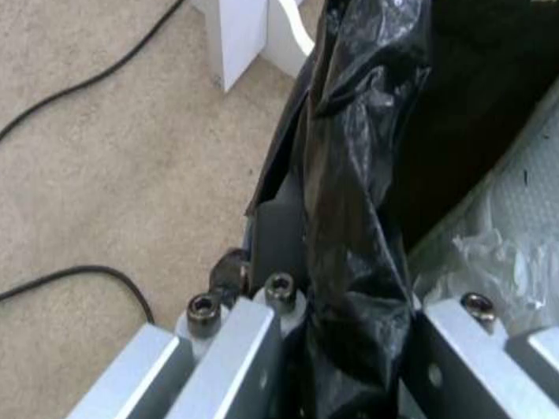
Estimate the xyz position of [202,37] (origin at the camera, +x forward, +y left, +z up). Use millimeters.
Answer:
(647, 130, 217)

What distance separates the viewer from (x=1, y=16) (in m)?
0.635

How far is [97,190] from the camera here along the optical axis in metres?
0.536

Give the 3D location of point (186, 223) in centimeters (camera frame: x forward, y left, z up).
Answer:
(52.8, 12.7, -1.4)

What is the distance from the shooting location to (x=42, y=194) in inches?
20.77

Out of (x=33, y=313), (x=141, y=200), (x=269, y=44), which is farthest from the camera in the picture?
(x=269, y=44)

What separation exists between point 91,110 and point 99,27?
0.132 metres

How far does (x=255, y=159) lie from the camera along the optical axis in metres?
0.568

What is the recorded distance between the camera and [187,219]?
530mm

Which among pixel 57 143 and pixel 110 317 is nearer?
pixel 110 317

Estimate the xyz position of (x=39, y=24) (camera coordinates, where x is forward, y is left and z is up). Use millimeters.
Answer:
(636, 400, 232)

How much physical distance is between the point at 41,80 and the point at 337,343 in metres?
0.656

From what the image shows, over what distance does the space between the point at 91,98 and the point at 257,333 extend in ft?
1.961

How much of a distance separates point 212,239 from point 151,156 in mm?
135

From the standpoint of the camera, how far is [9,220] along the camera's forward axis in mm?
512

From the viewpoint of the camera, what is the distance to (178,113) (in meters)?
0.589

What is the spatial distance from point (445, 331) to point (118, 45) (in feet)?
2.170

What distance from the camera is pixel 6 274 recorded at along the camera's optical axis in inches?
19.16

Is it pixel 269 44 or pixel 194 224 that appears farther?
pixel 269 44

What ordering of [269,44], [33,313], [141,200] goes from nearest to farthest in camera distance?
[33,313] < [141,200] < [269,44]

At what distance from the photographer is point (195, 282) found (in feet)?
1.640

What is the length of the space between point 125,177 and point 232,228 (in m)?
0.162
